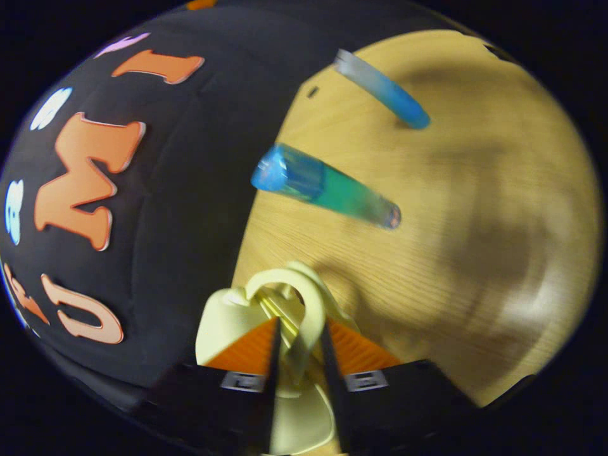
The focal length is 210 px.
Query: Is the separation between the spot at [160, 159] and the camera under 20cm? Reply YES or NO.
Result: NO
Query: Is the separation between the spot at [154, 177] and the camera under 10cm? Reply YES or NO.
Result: NO
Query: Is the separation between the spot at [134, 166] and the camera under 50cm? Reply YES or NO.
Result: YES
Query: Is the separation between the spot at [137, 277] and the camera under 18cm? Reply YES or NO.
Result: NO
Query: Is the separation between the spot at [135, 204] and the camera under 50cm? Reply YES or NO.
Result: YES
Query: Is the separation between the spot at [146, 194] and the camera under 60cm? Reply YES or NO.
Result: YES
